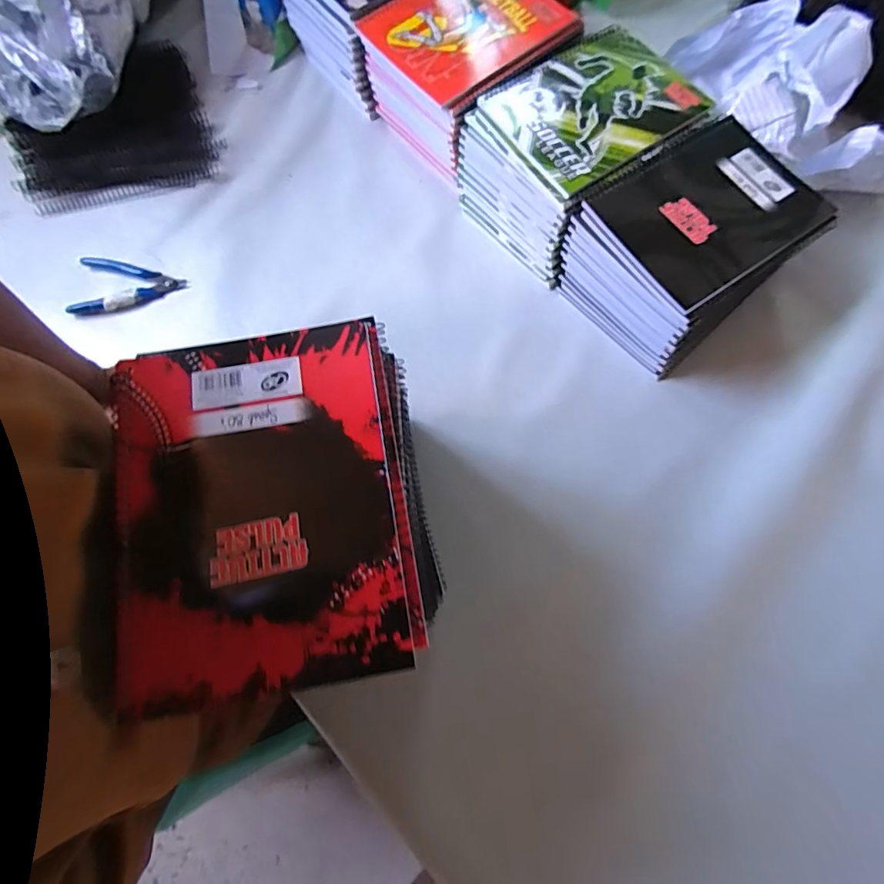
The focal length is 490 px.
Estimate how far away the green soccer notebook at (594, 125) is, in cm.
50.5
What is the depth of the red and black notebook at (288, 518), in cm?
27.1
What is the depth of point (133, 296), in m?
0.550
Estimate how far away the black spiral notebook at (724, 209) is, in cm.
47.4
